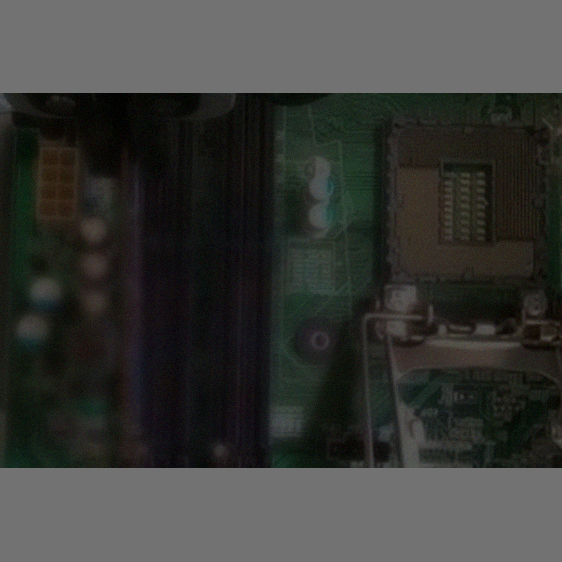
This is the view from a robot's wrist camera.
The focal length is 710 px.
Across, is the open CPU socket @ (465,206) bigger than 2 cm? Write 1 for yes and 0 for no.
1
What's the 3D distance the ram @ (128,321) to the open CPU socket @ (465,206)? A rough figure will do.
I'd say 9 cm.
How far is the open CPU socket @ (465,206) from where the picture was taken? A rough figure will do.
Around 18 cm.
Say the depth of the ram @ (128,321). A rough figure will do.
The ram @ (128,321) sits about 17 cm away.
